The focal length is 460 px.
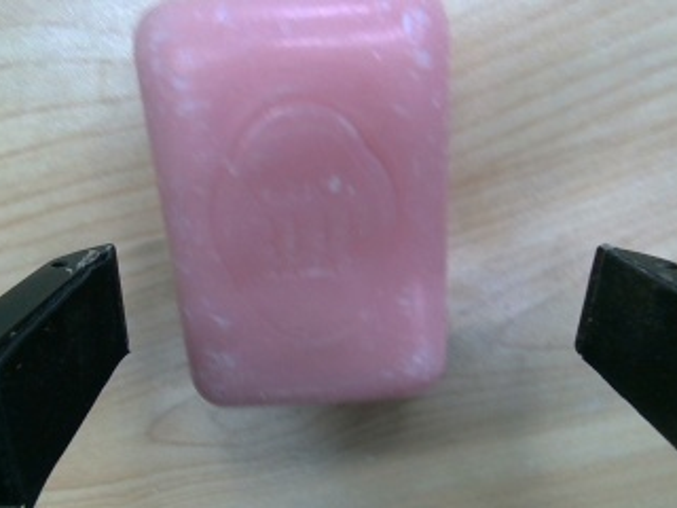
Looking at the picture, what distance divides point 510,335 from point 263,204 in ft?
0.261

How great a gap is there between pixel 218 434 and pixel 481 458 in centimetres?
7.6

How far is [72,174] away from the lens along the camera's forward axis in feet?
0.340

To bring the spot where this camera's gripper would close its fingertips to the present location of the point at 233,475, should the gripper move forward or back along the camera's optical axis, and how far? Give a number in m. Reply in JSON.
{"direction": "forward", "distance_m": 0.021}

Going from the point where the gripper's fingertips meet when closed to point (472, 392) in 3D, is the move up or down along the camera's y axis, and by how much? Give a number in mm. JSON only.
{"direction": "down", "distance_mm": 36}

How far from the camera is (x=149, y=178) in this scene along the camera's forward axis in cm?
10.5

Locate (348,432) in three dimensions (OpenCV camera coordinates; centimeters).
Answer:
(0.2, 5.1, 13.1)

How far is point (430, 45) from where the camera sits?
7.5 cm

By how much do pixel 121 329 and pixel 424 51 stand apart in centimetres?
7.4

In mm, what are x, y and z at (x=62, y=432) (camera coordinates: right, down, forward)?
(-43, 28, 68)

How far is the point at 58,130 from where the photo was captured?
0.328 feet

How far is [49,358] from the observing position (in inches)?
2.50

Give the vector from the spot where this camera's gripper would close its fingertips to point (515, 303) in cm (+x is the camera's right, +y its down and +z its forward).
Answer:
(4.4, 1.1, 1.0)

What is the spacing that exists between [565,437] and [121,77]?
0.150 metres

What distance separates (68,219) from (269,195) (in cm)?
6.0

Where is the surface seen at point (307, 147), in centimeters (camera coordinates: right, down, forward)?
(-0.5, -1.8, 7.8)

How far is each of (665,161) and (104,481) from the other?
17.2 centimetres

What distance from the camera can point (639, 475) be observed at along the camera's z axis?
14.2cm

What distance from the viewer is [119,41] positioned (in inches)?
3.76

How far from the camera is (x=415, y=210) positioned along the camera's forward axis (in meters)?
0.084

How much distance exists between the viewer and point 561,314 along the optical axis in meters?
0.124

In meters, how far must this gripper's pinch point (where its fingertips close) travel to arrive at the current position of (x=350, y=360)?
0.028

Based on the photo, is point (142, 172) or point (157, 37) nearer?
point (157, 37)

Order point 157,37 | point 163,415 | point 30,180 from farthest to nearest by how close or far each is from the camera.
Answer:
point 163,415 → point 30,180 → point 157,37

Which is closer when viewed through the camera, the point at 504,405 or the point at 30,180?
the point at 30,180

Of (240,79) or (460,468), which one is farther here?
(460,468)

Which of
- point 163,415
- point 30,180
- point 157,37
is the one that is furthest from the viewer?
point 163,415
